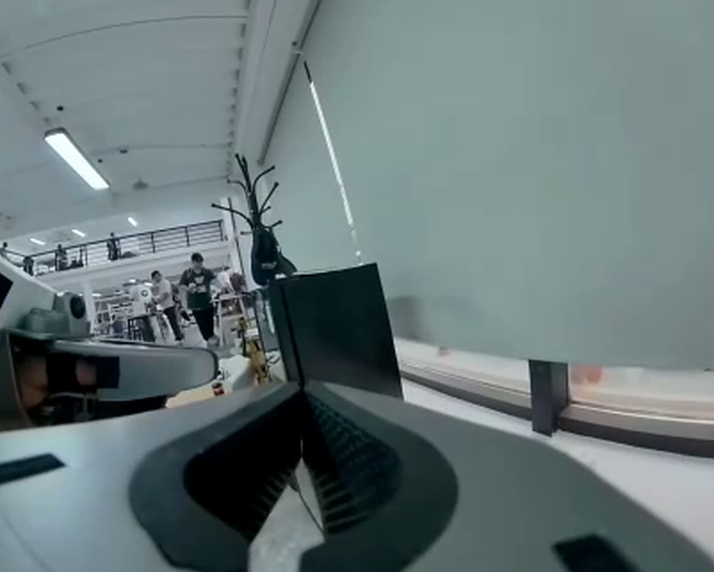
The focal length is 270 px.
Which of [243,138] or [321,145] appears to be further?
[243,138]

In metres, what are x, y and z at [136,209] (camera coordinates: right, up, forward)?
(-3.054, 1.024, 2.897)

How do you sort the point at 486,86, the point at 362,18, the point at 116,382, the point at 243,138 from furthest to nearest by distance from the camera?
the point at 243,138, the point at 362,18, the point at 486,86, the point at 116,382

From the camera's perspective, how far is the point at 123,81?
1.258 meters

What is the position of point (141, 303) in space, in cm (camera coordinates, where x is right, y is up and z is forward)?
(-420.5, -45.6, 432.8)

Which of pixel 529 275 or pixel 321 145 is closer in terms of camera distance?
pixel 529 275

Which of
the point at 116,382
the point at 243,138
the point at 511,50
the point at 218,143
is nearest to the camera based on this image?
the point at 116,382

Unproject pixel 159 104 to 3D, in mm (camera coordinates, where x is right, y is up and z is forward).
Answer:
(-1726, 1617, 1683)

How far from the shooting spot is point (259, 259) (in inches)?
46.09

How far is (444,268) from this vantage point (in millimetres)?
948

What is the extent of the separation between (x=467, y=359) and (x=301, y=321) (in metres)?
1.002

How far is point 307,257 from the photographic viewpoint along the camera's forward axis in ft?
7.003

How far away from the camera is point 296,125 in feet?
5.729

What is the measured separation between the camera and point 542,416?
75.8 cm

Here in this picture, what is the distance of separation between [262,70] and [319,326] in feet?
6.449

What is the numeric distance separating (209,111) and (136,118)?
72.7 cm

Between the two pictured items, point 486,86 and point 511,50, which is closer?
point 511,50

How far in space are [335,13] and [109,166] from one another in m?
3.000

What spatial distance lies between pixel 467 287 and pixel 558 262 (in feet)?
1.016

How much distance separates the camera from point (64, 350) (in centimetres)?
9.5

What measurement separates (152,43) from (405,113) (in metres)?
1.898

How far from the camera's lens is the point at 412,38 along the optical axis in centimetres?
72.6

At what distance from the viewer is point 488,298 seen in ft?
2.683
